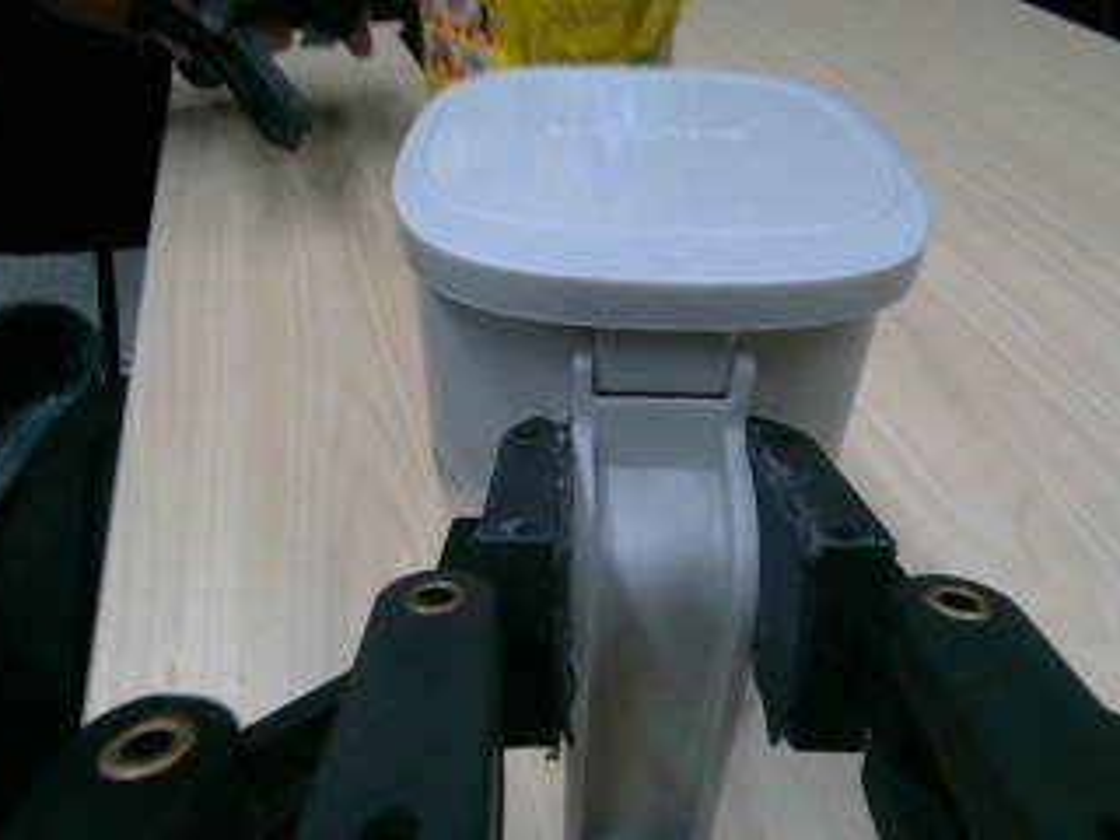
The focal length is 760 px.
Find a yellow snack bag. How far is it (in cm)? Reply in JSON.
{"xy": [477, 47], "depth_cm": 27.0}
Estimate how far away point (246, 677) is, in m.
0.18
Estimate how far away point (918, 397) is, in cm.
25.2
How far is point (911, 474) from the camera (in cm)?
22.7
